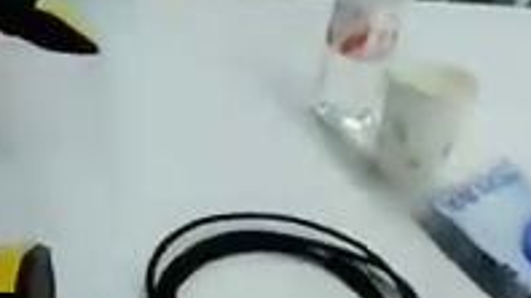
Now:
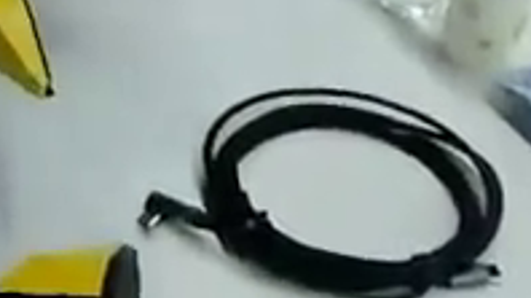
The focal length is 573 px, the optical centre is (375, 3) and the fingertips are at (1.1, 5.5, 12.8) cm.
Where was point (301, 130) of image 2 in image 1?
[236, 254]
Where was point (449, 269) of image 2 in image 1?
out of view
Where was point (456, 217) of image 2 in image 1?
out of view
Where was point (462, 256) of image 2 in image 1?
out of view
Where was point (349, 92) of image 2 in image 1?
[282, 216]
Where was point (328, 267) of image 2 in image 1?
out of view
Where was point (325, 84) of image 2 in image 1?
[259, 208]
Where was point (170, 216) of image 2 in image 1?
out of view
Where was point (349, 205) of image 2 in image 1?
out of view
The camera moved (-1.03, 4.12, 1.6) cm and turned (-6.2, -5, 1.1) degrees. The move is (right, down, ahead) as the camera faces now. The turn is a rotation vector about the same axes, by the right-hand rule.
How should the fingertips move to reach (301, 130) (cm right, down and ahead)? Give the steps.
Match in image 1: (236, 254)
Lens distortion: too large to triangulate
Depth ≈ 29.0 cm
Right of the camera ≈ -3.8 cm
Down from the camera ≈ 6.6 cm
Offset = (right, down, depth) − fingertips = (-3.8, 6.6, 29.0) − (1.1, 5.5, 12.8) = (-4.9, 1.1, 16.2) cm
Between the fingers? no
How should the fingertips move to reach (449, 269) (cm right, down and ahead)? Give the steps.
Match in image 1: out of view, so can't triangulate
Depth ≈ 20.5 cm
Right of the camera ≈ 2.9 cm
Down from the camera ≈ 10.4 cm
Offset = (right, down, depth) − fingertips = (2.9, 10.4, 20.5) − (1.1, 5.5, 12.8) = (1.8, 4.9, 7.7) cm
Between the fingers? no
